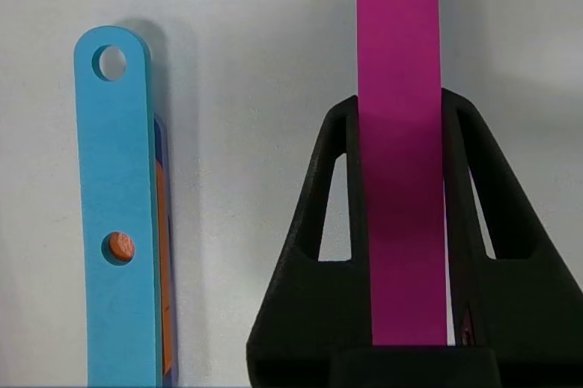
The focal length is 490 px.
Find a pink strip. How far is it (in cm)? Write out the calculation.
Location: (397, 44)
Edges: (357, 105), (441, 103)
Apparent size = sqrt((441 - 357)^2 + (105 - 103)^2) = 84 px
Real size ≈ 2.0 cm
Distance from the camera = focal length * real size / apparent size = 490 * 2.0 / 84 = 11.7 cm
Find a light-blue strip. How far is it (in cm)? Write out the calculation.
Location: (116, 208)
Edges: (82, 209), (156, 205)
Apparent size = sqrt((156 - 82)^2 + (209 - 205)^2) = 74 px
Real size ≈ 2.1 cm
Distance from the camera = focal length * real size / apparent size = 490 * 2.1 / 74 = 13.9 cm
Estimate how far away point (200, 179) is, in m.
0.14
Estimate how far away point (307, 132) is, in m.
0.14
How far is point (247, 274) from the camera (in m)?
0.14
